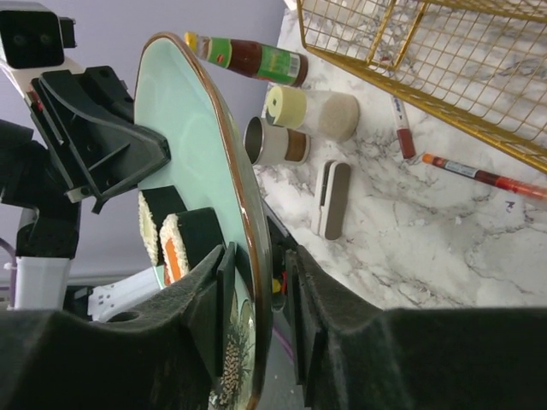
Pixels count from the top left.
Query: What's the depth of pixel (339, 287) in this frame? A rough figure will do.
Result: Roughly 9cm
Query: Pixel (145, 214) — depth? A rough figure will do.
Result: Roughly 21cm
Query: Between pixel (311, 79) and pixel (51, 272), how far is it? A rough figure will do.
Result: Roughly 45cm
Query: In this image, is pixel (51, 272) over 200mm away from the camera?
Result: Yep
